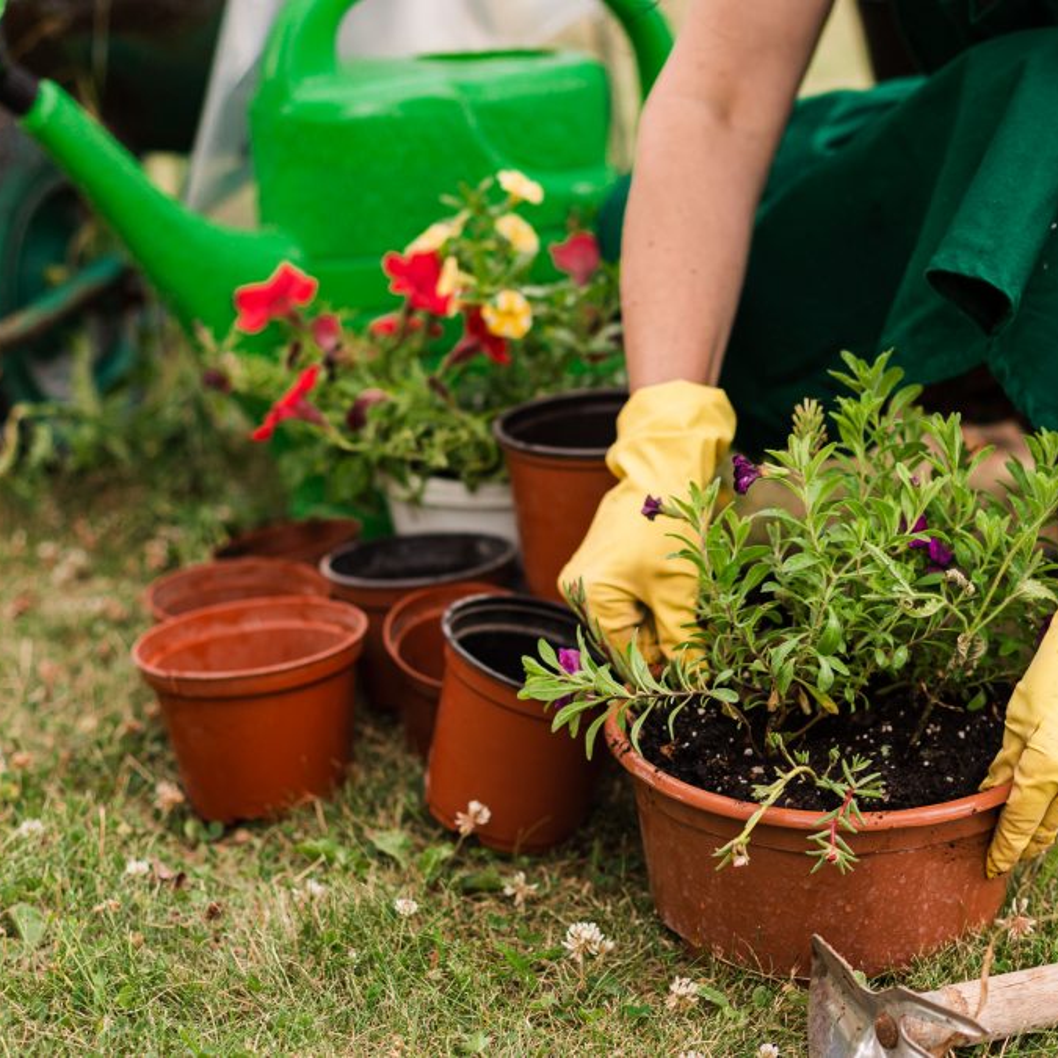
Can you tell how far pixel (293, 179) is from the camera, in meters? ~1.75 metres
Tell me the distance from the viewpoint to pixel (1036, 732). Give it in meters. ~1.25 metres
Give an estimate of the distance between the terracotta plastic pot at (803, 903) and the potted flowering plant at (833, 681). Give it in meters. ~0.13 metres
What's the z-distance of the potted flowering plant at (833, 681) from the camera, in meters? ~1.25 metres
